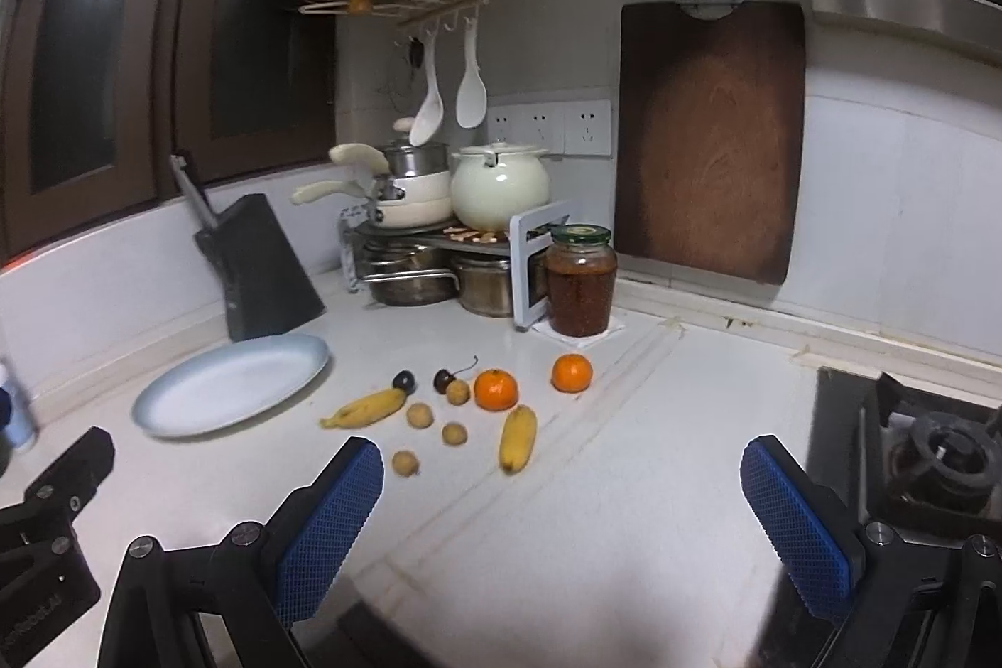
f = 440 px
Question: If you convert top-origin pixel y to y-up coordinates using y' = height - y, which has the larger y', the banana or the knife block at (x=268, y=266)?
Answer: the knife block

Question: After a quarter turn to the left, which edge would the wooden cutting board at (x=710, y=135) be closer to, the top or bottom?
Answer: top

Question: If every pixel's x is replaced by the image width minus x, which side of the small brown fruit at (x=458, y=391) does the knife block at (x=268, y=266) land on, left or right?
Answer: right

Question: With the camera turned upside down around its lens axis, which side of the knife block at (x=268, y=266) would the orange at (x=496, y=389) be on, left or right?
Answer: left

